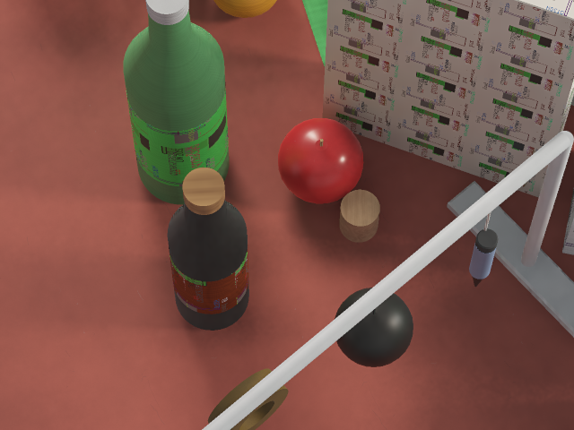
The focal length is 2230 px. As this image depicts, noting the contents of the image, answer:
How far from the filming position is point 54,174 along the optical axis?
1.837 meters

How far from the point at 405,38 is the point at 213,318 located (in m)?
0.279

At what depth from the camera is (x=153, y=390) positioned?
1.769m

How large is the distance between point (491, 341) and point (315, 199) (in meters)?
0.182

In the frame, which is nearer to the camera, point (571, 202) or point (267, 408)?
point (267, 408)

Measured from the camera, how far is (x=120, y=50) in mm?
1879

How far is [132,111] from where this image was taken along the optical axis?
1701 millimetres

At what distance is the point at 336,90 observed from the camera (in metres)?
1.787

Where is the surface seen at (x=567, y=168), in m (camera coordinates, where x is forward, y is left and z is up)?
(1.841, -0.232, 0.038)

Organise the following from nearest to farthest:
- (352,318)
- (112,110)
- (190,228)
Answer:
(352,318) → (190,228) → (112,110)

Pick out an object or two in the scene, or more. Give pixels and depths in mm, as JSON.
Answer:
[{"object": "ball", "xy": [378, 332], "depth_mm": 1557}]

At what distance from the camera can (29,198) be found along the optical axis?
1.829 meters

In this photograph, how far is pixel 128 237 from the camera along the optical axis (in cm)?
181.7

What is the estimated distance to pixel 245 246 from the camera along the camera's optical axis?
167.1cm

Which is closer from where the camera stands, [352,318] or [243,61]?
[352,318]

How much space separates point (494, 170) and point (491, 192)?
26.6cm

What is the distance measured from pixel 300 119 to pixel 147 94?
237 mm

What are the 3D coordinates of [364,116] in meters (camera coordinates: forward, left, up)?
(1.814, -0.063, 0.080)
